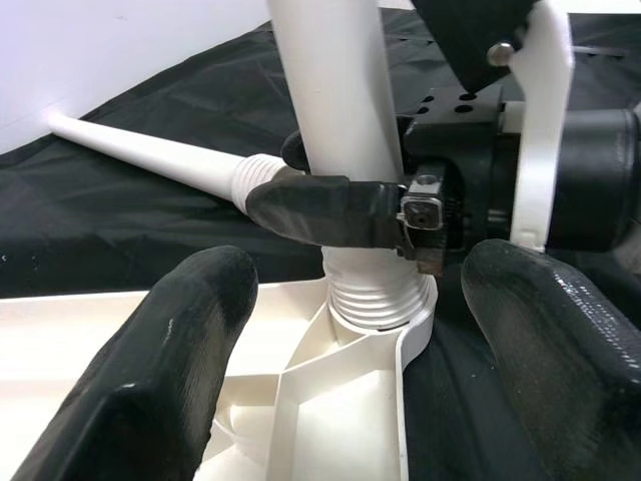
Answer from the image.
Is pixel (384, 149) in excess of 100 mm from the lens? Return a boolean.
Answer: true
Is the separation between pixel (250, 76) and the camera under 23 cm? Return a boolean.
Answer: false
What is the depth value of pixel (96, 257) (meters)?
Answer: Maybe 0.276 m.
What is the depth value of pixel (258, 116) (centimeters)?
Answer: 41.4 cm from the camera.
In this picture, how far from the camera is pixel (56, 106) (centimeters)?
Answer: Its depth is about 43.9 cm.
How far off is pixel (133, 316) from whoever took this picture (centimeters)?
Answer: 6.6 cm.
